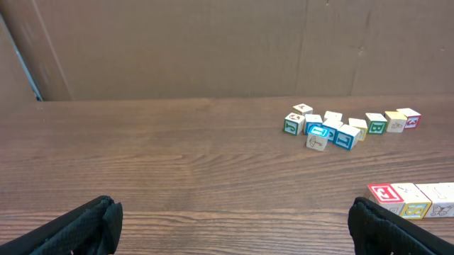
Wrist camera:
Operator: How far must I push the gripper forward so the fingertips line up with the red-and-white faced cube @ (381, 194)?
Robot: ~138 millimeters
Operator: In the photo, does the red-and-white faced cube @ (381, 194) appear to the left of the hand?
Robot: no
